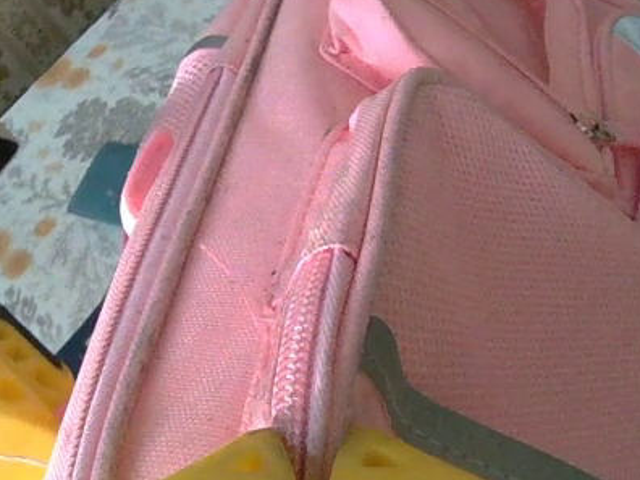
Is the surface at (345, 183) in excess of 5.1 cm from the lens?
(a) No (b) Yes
(b) Yes

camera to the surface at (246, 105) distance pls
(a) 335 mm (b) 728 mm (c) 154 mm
(c) 154 mm

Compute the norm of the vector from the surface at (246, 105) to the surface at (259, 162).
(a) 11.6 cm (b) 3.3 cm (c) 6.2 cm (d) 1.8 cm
(d) 1.8 cm

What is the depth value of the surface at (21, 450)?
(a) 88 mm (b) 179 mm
(b) 179 mm

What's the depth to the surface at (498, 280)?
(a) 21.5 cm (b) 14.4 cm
(b) 14.4 cm

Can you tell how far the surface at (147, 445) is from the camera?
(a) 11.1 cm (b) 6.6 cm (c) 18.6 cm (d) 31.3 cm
(a) 11.1 cm

